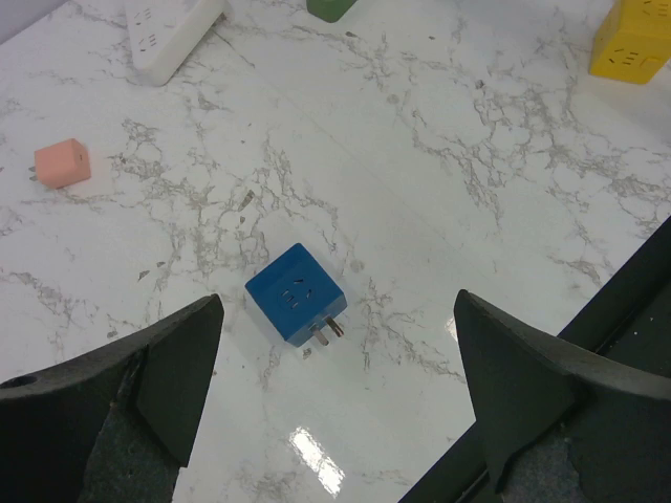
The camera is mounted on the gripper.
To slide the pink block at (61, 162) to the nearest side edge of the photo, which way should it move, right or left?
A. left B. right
A
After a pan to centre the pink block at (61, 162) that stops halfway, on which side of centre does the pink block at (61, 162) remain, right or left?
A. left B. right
A
